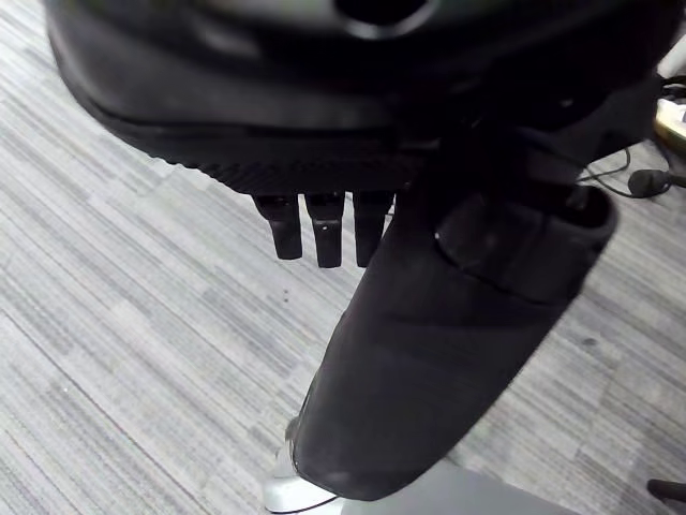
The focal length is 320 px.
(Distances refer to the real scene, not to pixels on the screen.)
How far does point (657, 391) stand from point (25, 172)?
1.452 m

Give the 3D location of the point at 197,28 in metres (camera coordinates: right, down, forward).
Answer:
(-0.021, -0.032, 0.042)

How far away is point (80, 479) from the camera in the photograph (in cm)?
53.2

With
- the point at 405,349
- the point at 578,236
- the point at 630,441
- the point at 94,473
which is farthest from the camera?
the point at 630,441

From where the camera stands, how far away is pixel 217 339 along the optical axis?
62.7 cm

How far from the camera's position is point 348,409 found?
0.354 ft

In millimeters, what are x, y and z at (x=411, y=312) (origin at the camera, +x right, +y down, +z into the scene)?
(13, 11, 82)

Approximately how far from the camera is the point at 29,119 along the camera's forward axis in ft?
2.653

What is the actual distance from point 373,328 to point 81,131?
1057mm

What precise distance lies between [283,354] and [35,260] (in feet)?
1.845

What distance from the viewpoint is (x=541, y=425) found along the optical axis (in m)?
0.594

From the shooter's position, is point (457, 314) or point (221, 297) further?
point (221, 297)

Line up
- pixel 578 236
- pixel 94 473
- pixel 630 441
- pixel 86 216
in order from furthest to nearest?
pixel 86 216 > pixel 630 441 > pixel 94 473 > pixel 578 236

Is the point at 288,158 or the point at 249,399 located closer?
the point at 288,158

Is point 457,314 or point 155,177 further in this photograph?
point 155,177

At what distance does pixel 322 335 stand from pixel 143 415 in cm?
34.0

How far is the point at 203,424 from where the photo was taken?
571mm

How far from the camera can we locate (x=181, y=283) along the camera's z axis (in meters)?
0.668

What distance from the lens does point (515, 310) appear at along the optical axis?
0.072 metres

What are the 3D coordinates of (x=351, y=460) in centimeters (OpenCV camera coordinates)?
(-0.3, 7.1, 12.0)

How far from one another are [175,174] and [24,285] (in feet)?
1.228

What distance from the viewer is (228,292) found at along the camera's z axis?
665 millimetres

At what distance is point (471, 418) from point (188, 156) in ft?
0.338
